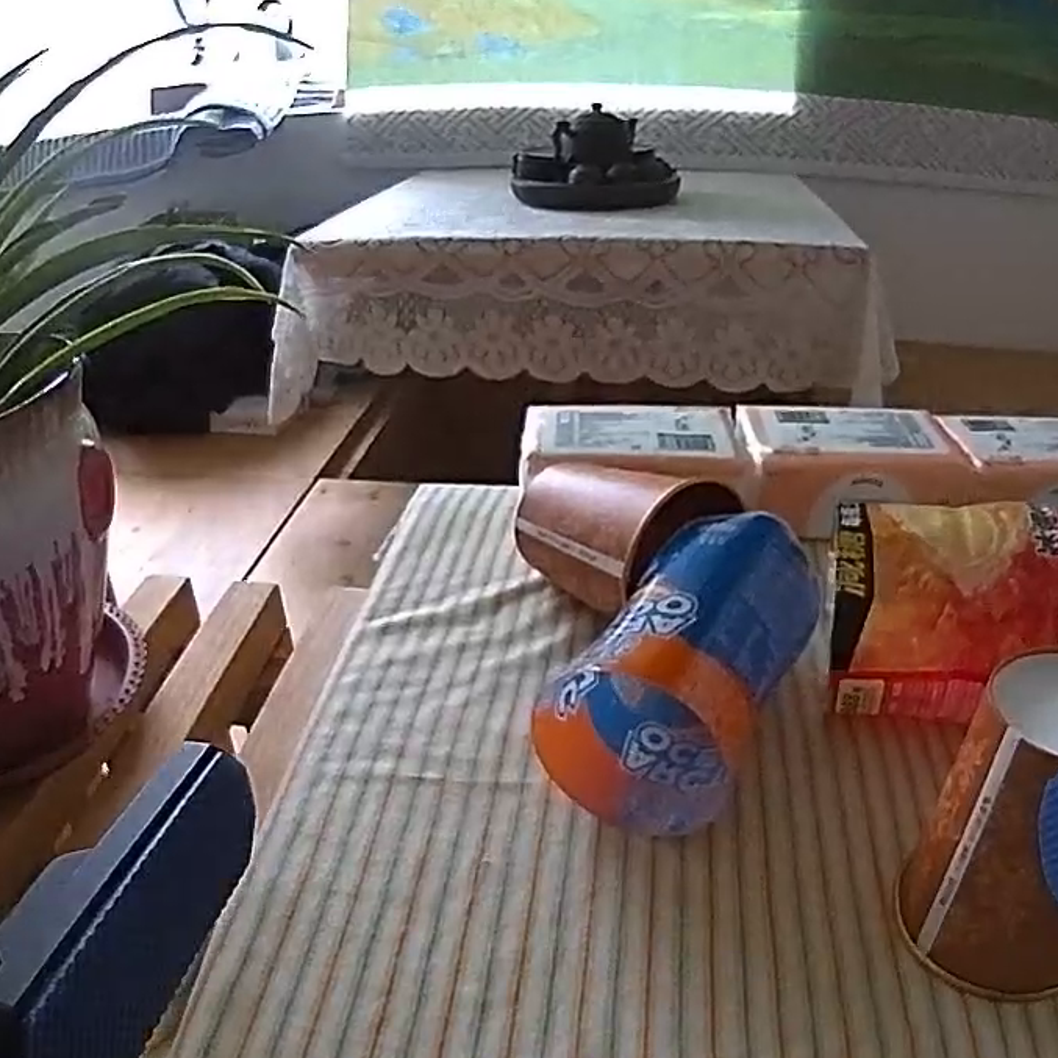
Sorting items by how far they are from the camera, closest first, does the brown cup near 614,522 come after the orange paper cup near 1005,858?

yes

If the red-orange canister tows the blue-orange cup near 677,694 behind it, which way is the pair heading in the image, left or right?

right

Which way in the image would the brown cup near 614,522 need to slide to cover the red-orange canister, left or right?

right

Someone ordered these by distance from the lens, farthest first: the brown cup near 614,522, then the orange paper cup near 1005,858. Is that wrong or correct?

correct

Would moving the brown cup near 614,522 rightward in the camera view bring it horizontally closer to the orange paper cup near 1005,858?

yes

If you reflected this image in a mirror held along its side edge, would the reflection show the orange paper cup near 1005,858 to the left or right of the blue-orange cup near 677,694?

left

